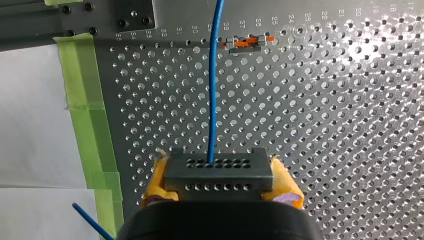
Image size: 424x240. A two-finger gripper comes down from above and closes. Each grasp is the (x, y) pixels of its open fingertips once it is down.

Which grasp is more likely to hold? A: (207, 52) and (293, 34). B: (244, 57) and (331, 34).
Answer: A

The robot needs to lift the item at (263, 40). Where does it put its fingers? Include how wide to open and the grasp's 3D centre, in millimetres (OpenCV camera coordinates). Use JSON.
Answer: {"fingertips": [[248, 24], [250, 60]], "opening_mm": 29, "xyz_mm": [30, -72, 252]}

